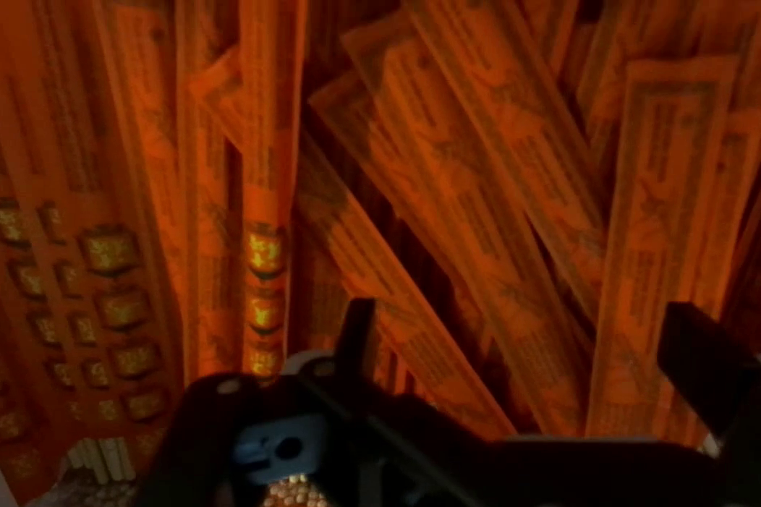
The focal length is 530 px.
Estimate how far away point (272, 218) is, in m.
0.170
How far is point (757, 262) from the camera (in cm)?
18.9
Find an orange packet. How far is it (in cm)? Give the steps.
Pixel: (492, 66)
Edges: (492, 163), (572, 119)
Size in the image = √((572 − 492)² + (163 − 119)²) = 91 px
Physical size ≈ 2.6 cm
Distance = focal length × physical size ÷ size in the image = 530 × 2.6 ÷ 91 = 15.1 cm
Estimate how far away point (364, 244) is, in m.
0.182
